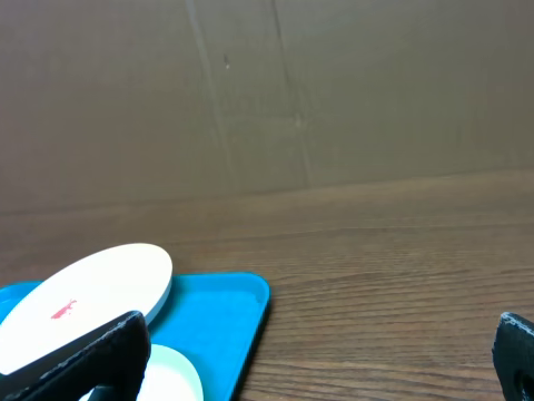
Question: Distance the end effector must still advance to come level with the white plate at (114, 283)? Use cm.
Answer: 29.1

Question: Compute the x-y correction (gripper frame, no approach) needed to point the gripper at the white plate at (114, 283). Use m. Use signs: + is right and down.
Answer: -0.259, 0.211

